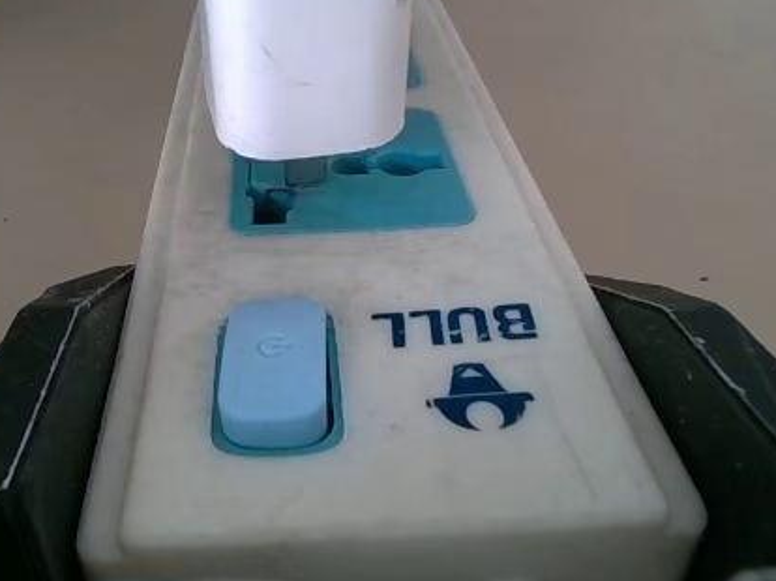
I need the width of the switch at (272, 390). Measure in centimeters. I'd estimate 1.0 centimeters.
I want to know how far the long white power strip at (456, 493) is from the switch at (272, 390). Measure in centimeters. 1.9 centimeters or so.
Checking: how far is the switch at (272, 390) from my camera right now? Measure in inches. It's about 2.8 inches away.
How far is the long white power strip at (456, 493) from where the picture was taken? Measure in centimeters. Looks like 6.5 centimeters.
